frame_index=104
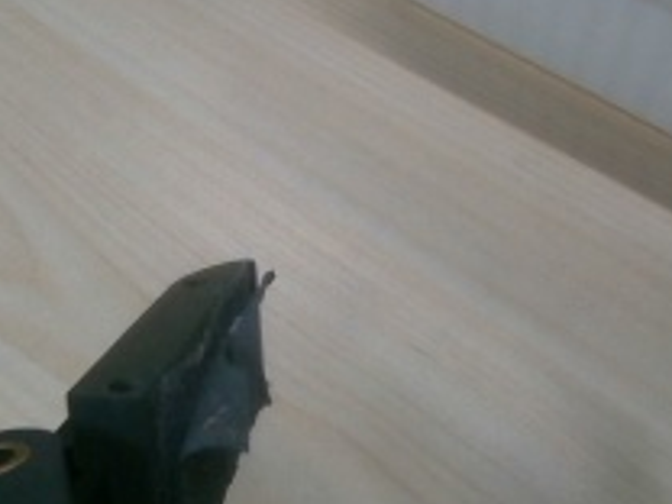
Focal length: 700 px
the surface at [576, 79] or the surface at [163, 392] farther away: the surface at [576, 79]
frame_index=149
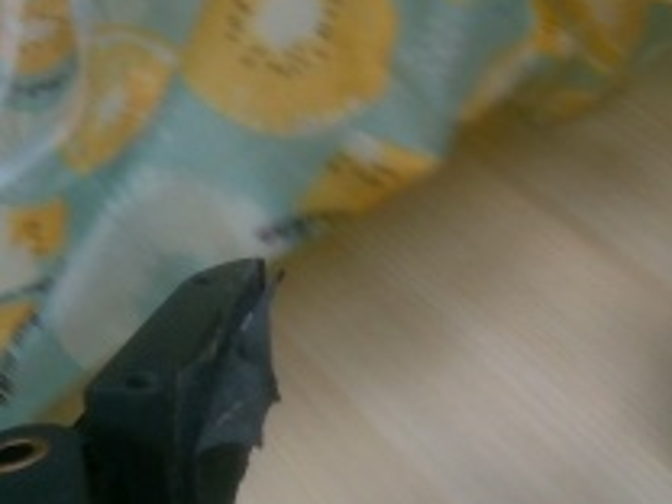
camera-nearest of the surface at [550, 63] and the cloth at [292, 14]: the cloth at [292, 14]
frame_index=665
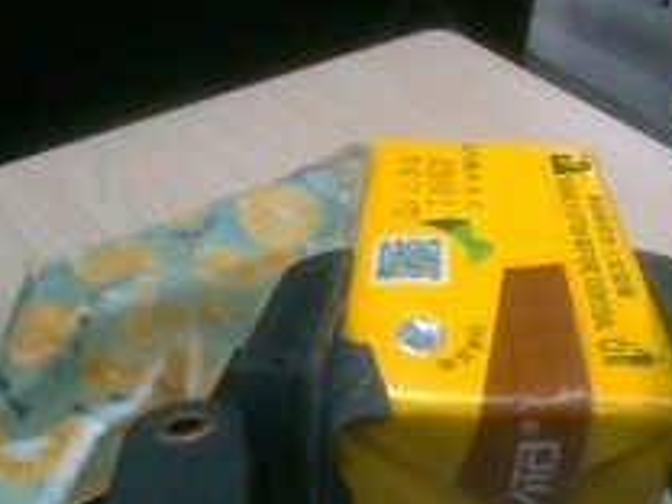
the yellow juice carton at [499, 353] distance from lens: 7.7 cm
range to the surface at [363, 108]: 56.5 cm
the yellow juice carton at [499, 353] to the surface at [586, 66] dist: 206.8 cm
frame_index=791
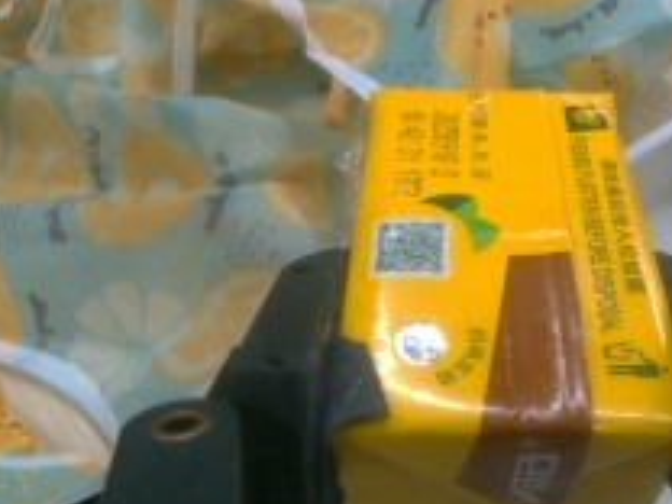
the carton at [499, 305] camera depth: 7.8 cm
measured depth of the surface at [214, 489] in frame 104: 7.8 cm
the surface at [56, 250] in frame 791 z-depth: 21.8 cm
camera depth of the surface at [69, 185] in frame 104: 16.2 cm
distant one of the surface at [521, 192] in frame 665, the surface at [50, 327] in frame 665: the surface at [50, 327] in frame 665
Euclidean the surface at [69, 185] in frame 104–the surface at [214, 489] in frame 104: 10.3 cm
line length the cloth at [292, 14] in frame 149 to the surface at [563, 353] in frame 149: 10.2 cm
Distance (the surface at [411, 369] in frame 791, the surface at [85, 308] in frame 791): 16.3 cm
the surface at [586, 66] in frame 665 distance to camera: 194.5 cm
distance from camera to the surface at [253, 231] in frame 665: 43.2 cm
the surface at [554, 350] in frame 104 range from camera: 13.0 cm
